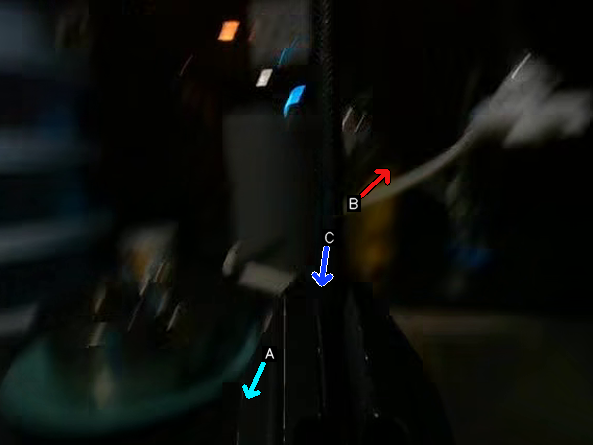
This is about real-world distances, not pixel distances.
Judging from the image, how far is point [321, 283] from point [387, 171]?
49 cm
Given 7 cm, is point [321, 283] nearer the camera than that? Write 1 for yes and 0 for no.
0
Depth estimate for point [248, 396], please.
7 cm
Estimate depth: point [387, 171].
56 cm
